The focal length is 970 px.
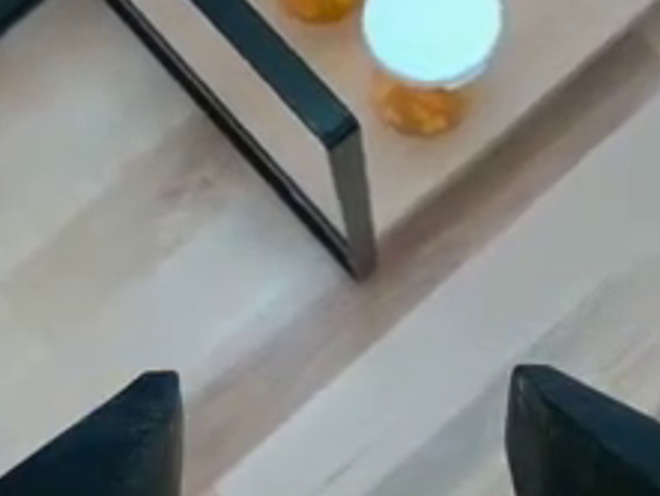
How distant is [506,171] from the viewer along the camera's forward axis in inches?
16.77

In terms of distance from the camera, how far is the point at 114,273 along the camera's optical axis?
1.385ft

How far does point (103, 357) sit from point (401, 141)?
0.516 feet

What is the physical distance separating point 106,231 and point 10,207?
4.7 centimetres

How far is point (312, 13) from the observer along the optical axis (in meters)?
0.390

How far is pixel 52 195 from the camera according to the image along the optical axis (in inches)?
16.97

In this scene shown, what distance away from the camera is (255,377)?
1.343 feet

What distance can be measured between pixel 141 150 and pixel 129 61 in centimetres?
4.5

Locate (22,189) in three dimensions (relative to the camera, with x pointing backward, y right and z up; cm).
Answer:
(-43.2, -14.1, 2.7)

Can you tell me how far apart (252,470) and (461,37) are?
0.640 feet

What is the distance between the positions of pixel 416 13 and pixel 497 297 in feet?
0.460

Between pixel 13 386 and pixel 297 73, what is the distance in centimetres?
23.5

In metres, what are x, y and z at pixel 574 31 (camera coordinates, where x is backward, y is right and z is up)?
(-0.391, 0.096, 0.086)

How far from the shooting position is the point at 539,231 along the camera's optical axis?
16.51 inches

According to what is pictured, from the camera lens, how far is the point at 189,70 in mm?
398

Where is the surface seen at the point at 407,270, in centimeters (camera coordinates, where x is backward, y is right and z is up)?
(-41.7, 3.2, -0.9)

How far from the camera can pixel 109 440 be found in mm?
83

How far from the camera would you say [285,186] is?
1.314 feet
